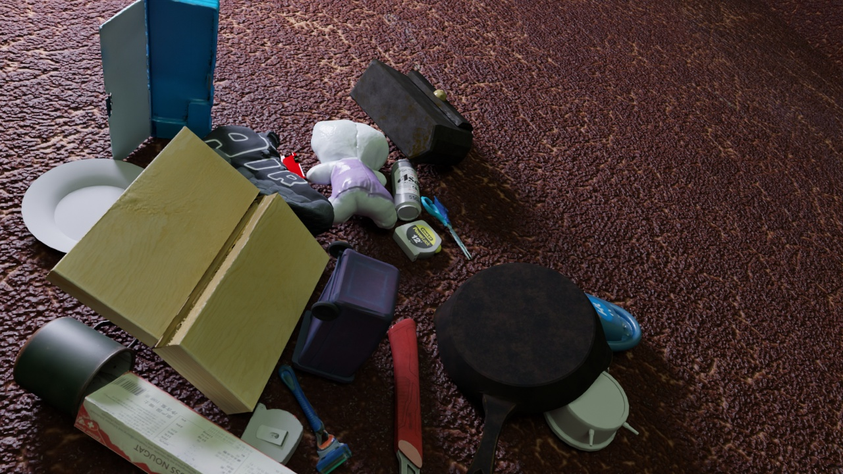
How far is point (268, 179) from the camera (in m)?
0.827
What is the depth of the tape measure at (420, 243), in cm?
93.8
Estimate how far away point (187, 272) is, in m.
0.667
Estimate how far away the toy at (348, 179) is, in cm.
94.8
